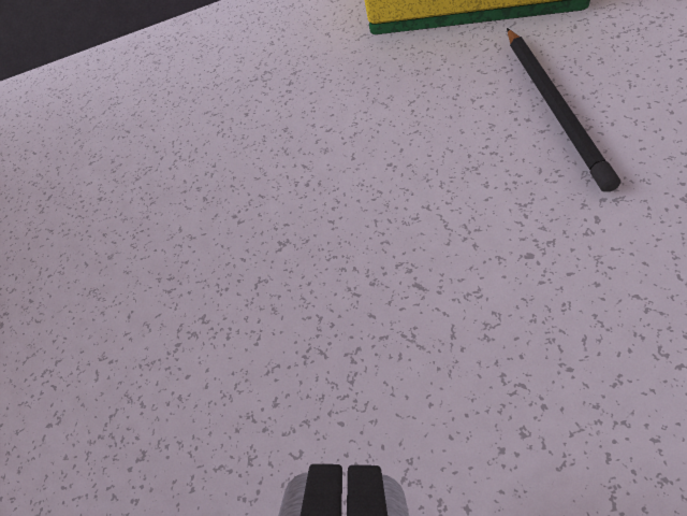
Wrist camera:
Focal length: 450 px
Q: TCP to the pencil, side/vertical/depth components? Roughly is fine.
A: 9cm right, 11cm up and 9cm forward in the hand's frame.
Q: How far is the spot at pixel x=553, y=309 in front of your fingers, counting only the gripper's forward direction? Roughly is fine.
A: About 6cm, forward only.
Q: how far is the spot at pixel x=603, y=253 in front of gripper along the direction its pointing
Roughly is fine.
A: About 6cm.
Q: How far would my fingertips travel in a straight line to get to the spot at pixel x=335, y=22? Roughly is fine.
A: 26cm in a straight line.
Q: How far must the end effector travel sideways and vertically to aim directly at the spot at pixel x=603, y=253? Roughly is fine.
A: You'd go 9cm right and 5cm up.
Q: Gripper-to-spot at pixel x=553, y=309 alignment offset, please. Roughly is fine.
A: Approximately 7cm right and 3cm up.
